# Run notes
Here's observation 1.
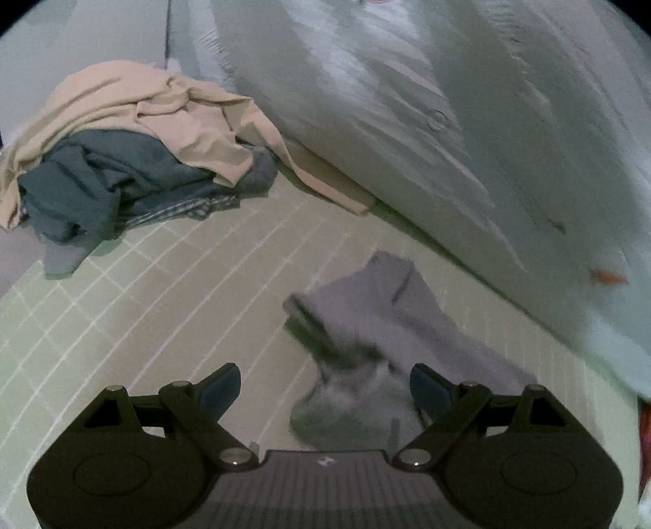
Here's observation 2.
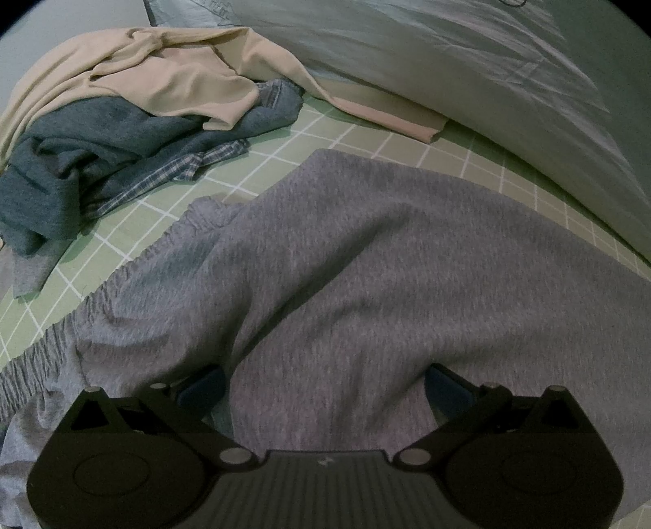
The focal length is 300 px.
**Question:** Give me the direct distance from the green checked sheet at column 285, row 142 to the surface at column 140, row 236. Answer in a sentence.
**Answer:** A string stretched from the green checked sheet at column 285, row 142 to the surface at column 140, row 236 would measure 154 mm.

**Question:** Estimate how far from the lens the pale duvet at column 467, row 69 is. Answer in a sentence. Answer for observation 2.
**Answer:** The z-distance from the camera to the pale duvet at column 467, row 69 is 188 mm.

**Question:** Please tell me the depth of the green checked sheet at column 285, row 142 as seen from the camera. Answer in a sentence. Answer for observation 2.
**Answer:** The distance between the lens and the green checked sheet at column 285, row 142 is 256 mm.

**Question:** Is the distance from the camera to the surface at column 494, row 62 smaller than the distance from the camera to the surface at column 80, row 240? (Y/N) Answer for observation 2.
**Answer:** Y

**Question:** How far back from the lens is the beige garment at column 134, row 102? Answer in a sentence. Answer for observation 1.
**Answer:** Measured from the camera, the beige garment at column 134, row 102 is 274 mm away.

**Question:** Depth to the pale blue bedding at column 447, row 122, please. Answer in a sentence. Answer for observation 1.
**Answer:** The depth of the pale blue bedding at column 447, row 122 is 298 mm.

